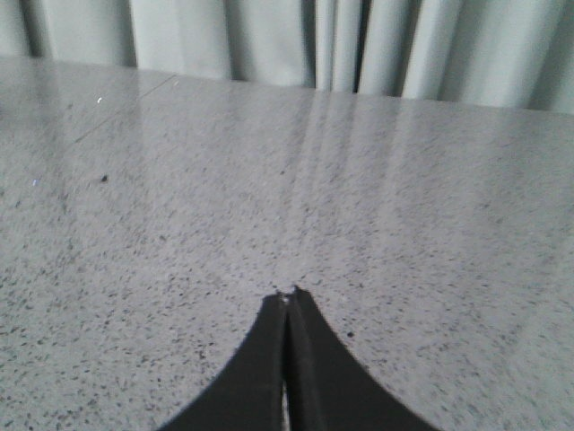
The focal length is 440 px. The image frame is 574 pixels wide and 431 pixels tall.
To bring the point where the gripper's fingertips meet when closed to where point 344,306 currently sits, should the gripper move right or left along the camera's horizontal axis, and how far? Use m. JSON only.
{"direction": "right", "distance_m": 0.027}

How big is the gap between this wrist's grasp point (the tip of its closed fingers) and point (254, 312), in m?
0.106

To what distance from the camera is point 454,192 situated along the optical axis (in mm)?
348

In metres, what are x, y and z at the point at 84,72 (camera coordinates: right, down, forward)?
(-0.265, -0.172, 0.571)

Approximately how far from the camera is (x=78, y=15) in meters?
0.583

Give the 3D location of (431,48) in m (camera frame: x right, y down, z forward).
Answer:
(0.183, -0.204, 0.572)

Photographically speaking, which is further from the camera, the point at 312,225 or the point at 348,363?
the point at 312,225

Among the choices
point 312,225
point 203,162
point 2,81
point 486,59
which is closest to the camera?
point 312,225

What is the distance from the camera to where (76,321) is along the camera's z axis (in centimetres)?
20.6

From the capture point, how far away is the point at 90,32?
594 mm

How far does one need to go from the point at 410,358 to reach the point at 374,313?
3.0 cm

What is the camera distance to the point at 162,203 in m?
0.304

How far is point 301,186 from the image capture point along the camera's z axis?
340mm

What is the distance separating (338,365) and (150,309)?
15.9 cm

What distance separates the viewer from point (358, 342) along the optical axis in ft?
0.676

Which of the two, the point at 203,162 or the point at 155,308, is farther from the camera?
the point at 203,162

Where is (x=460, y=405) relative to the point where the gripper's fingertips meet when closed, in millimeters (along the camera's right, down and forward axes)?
(69, 49, 63)

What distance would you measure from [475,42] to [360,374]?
1.942 feet

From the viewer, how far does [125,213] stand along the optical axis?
290 millimetres

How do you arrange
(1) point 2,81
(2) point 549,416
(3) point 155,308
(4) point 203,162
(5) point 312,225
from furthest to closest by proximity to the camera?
(1) point 2,81
(4) point 203,162
(5) point 312,225
(3) point 155,308
(2) point 549,416

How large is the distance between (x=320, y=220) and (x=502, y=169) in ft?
0.654

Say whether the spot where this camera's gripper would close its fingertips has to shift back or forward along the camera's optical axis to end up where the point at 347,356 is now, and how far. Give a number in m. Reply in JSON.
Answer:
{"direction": "back", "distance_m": 0.036}

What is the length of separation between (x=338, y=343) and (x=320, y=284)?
15.5 centimetres

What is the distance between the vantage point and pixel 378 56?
587mm

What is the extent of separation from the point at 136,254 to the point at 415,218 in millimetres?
185

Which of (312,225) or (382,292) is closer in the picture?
(382,292)

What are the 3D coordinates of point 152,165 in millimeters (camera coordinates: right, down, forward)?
(-111, -33, 354)
